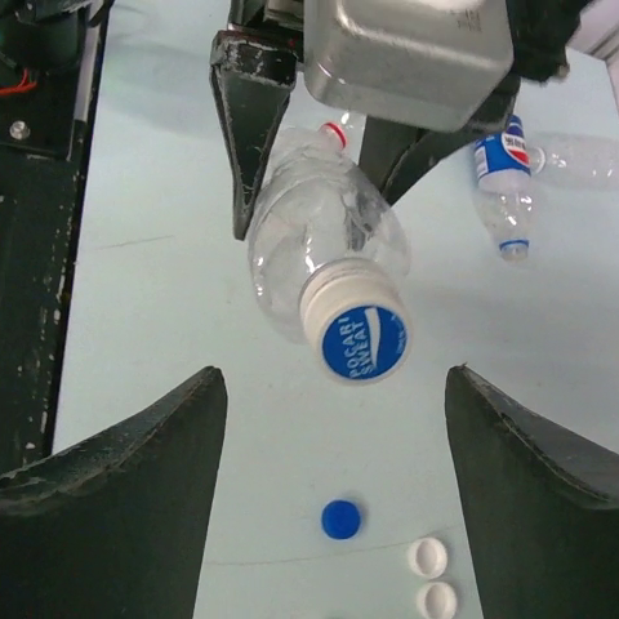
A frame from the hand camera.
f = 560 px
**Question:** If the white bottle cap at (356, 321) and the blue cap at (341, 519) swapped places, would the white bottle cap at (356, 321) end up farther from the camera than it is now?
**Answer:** yes

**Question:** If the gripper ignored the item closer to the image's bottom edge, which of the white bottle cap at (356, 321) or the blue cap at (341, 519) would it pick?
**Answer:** the white bottle cap

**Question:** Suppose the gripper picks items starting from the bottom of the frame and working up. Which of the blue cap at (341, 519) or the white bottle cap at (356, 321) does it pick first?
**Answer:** the blue cap

